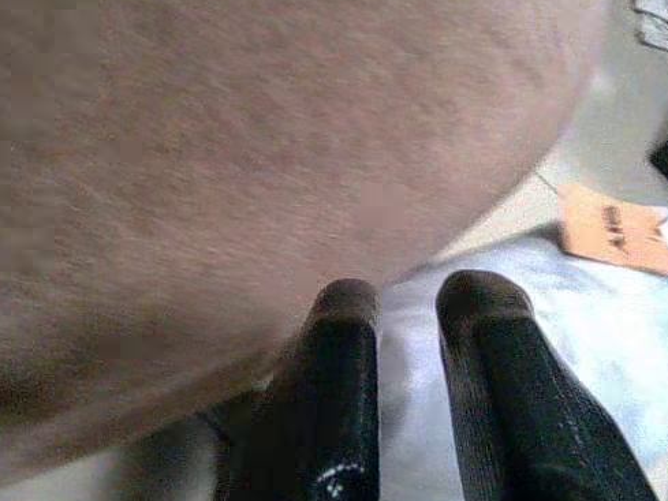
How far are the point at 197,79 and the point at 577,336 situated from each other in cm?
15.2

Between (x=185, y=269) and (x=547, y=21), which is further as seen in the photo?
(x=547, y=21)

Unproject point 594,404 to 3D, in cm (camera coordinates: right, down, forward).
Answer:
(3.1, 1.8, 6.5)

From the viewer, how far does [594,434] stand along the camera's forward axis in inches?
2.41

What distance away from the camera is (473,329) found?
2.94 inches

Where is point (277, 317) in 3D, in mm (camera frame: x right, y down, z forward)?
(-17, 21, 176)

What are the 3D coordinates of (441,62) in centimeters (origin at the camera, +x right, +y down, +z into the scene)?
(4.1, -7.2, 21.3)

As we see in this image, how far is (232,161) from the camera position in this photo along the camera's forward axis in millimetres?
160

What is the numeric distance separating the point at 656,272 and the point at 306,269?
15.6 cm

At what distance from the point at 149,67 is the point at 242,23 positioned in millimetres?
34

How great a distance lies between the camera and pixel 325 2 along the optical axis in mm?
188

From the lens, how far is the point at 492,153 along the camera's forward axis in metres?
0.228

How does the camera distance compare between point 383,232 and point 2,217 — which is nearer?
point 2,217

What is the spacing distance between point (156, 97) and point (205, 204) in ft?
0.100

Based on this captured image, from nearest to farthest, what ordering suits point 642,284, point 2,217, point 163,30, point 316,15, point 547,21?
point 2,217 → point 163,30 → point 316,15 → point 642,284 → point 547,21

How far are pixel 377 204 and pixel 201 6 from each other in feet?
0.262

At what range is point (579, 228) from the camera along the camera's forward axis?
23.7 centimetres

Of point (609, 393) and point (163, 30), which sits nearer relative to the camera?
point (163, 30)

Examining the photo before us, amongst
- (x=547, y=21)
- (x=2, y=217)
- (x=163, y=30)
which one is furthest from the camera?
(x=547, y=21)

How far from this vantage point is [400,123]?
19.5 centimetres

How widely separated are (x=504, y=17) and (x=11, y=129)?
20.1 centimetres

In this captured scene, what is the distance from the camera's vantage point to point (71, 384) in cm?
15.8

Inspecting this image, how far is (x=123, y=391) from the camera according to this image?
170 millimetres
